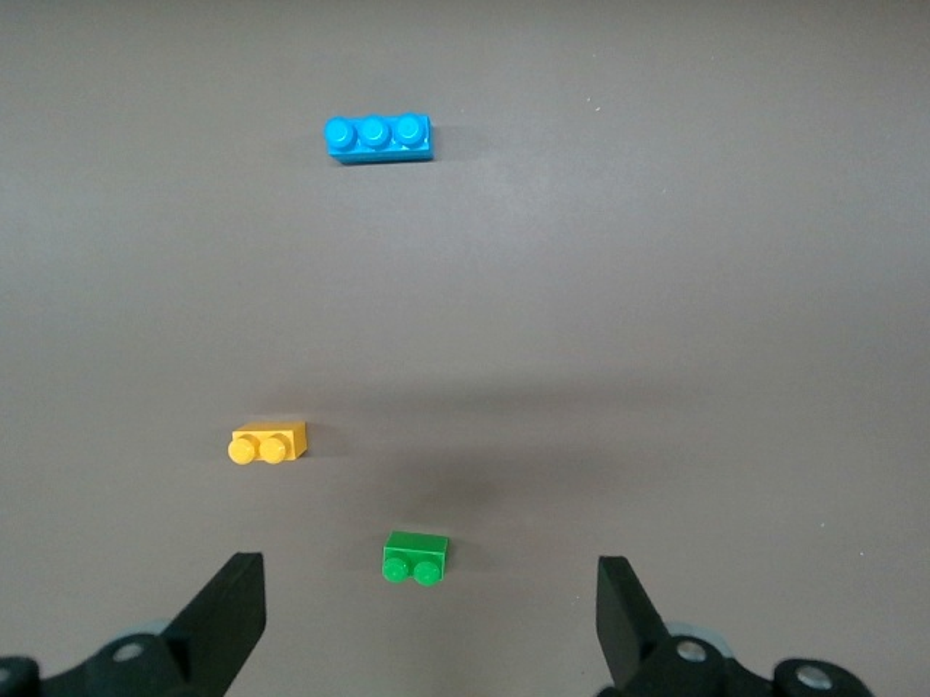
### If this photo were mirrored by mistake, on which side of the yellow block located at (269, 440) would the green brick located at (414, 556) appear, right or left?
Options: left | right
left

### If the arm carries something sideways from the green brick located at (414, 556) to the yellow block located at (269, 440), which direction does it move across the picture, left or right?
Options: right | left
left

